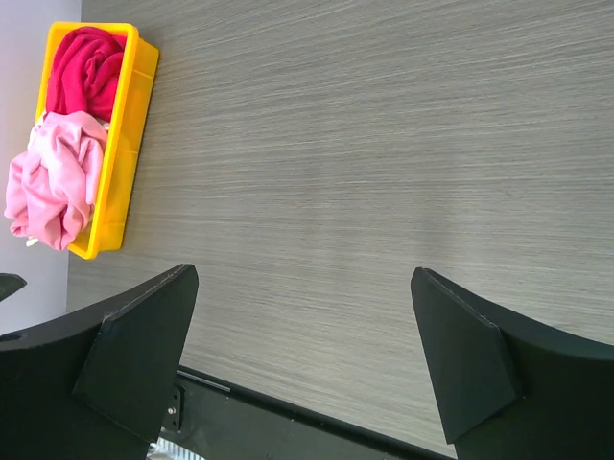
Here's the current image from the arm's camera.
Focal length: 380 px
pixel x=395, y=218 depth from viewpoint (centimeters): 41.0
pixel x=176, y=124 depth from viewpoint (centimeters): 58.6
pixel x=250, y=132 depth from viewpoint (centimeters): 51.1
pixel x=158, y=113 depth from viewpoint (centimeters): 60.8
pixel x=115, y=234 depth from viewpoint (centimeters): 62.9
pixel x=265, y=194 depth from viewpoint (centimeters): 49.7
